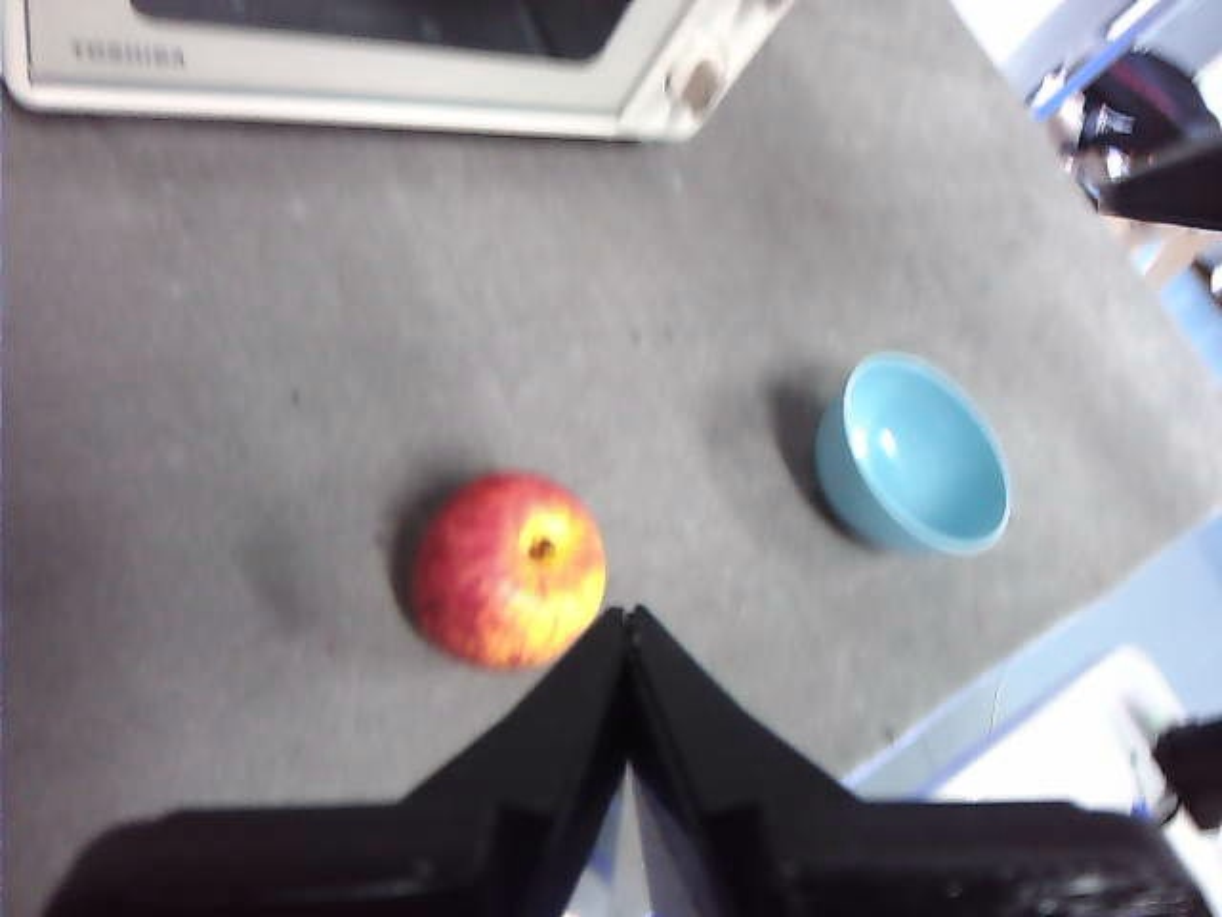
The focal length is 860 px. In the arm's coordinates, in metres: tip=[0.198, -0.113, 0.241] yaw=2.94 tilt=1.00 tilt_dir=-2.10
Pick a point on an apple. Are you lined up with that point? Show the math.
Apple: pixel (506, 570)
Where the gripper would land if it went straight down: (323, 876)
Error right in the picture: about 0.043 m
Error up in the picture: about 0.106 m
Picture right, in the arm's axes = (cos(yaw), sin(yaw)) = (cos(2.94), sin(2.94)) = (-0.980, 0.200)
Picture up, in the arm's axes = (-sin(yaw), cos(yaw)) = (-0.200, -0.980)
Move = error right * picture right + error up * picture up = 0.043 * (-0.980, 0.200) + 0.106 * (-0.200, -0.980) = (-0.063, -0.095) m
New position = tip + move = (0.198, -0.113) + (-0.063, -0.095) = (0.135, -0.208) m
Length of the move = sqrt((-0.063)^2 + (-0.095)^2) = 0.114 m
Lined up (within 0.02 m)? 0.114 >= 0.02, so no
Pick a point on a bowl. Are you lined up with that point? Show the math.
Bowl: pixel (917, 453)
Where the gripper would land if it went straight down: (323, 876)
Error right in the picture: about 0.305 m
Error up in the picture: about 0.247 m
Picture right, in the arm's axes = (cos(yaw), sin(yaw)) = (cos(2.94), sin(2.94)) = (-0.980, 0.200)
Picture up, in the arm's axes = (-sin(yaw), cos(yaw)) = (-0.200, -0.980)
Move = error right * picture right + error up * picture up = 0.305 * (-0.980, 0.200) + 0.247 * (-0.200, -0.980) = (-0.348, -0.181) m
New position = tip + move = (0.198, -0.113) + (-0.348, -0.181) = (-0.150, -0.294) m
Length of the move = sqrt((-0.348)^2 + (-0.181)^2) = 0.392 m
Lined up (within 0.02 m)? 0.392 >= 0.02, so no
